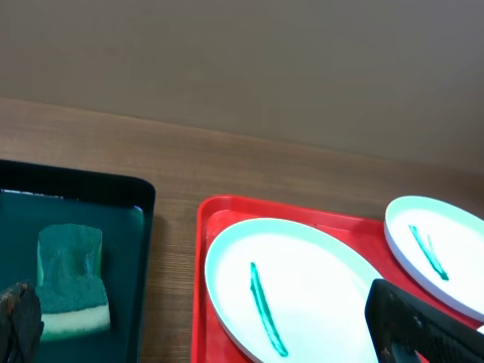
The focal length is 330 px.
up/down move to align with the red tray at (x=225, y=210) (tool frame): Down 13.6 centimetres
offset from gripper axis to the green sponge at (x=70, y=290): Left 9.6 centimetres, down 10.1 centimetres
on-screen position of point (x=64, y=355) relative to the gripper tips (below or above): Below
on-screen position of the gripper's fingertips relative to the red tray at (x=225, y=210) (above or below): Below
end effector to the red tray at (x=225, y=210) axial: 27.6 centimetres
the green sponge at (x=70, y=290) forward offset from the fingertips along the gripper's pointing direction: 10.5 centimetres
